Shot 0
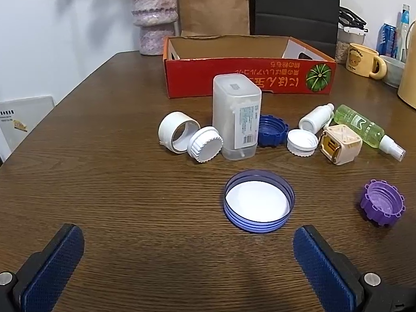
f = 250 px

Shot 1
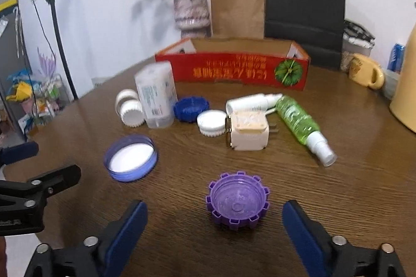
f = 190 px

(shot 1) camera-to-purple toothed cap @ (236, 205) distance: 15.7 cm.
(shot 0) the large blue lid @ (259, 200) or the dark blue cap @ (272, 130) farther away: The dark blue cap.
